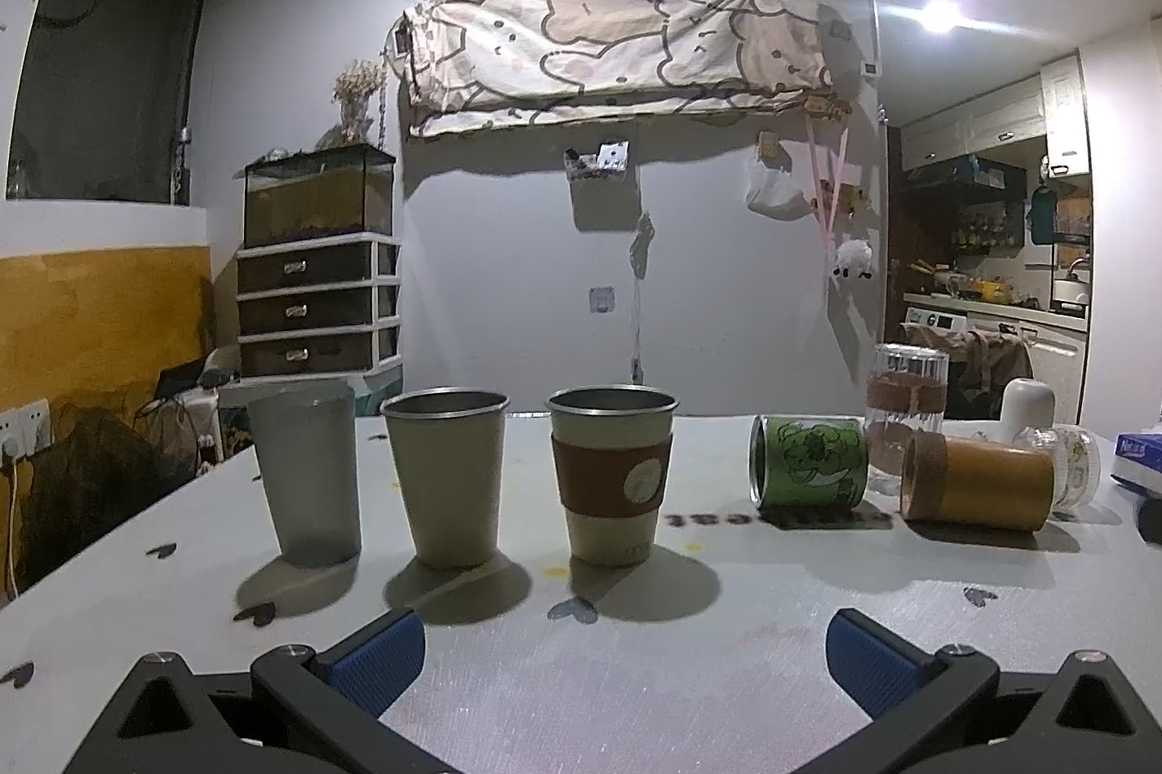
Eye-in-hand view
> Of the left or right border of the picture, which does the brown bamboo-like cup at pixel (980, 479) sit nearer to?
right
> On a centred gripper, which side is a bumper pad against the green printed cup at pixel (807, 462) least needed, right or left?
left
